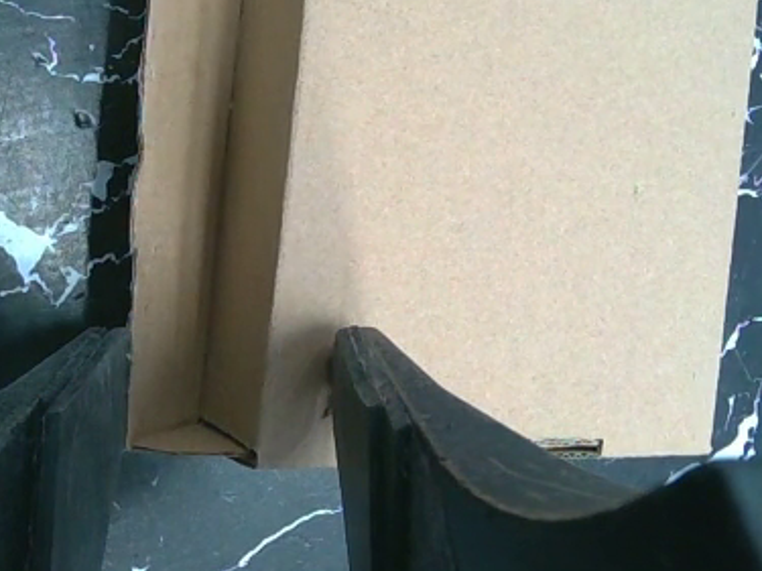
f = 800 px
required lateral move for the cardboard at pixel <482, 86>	right
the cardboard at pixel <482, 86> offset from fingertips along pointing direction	5 centimeters
